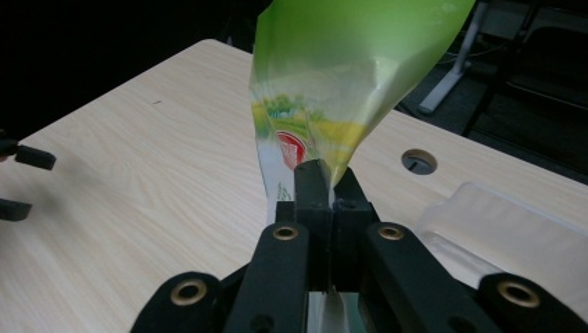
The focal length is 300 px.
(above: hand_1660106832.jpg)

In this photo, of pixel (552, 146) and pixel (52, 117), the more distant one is pixel (552, 146).
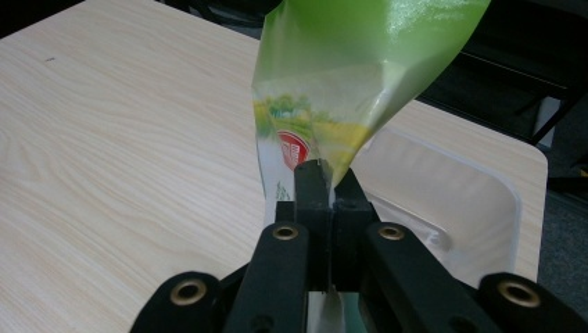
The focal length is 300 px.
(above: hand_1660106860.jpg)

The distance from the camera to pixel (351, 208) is 8 cm.
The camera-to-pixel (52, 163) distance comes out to 35 cm.
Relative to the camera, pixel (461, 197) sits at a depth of 28 cm.
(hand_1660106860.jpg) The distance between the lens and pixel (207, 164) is 36 cm.
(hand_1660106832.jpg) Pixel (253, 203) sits 40 cm from the camera.
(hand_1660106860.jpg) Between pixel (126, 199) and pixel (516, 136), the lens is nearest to pixel (126, 199).
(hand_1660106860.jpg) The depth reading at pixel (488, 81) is 138 cm.
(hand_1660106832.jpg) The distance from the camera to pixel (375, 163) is 43 cm.
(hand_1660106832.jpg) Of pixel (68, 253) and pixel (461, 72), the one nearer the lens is pixel (68, 253).
